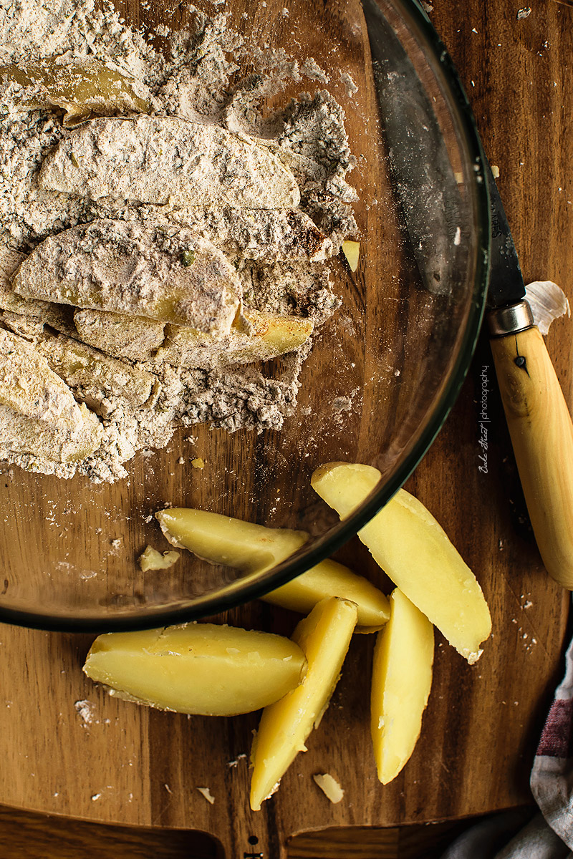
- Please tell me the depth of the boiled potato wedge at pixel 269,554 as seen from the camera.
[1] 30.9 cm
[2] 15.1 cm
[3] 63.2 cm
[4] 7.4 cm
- 1
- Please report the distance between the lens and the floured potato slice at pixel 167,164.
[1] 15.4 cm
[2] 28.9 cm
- 2
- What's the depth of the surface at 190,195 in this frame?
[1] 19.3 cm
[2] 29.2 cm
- 2
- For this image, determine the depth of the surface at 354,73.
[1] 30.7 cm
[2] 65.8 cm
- 1
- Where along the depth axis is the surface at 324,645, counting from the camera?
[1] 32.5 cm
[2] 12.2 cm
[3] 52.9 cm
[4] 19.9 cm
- 1
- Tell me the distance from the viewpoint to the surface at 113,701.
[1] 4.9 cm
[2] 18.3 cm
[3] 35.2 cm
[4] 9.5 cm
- 3
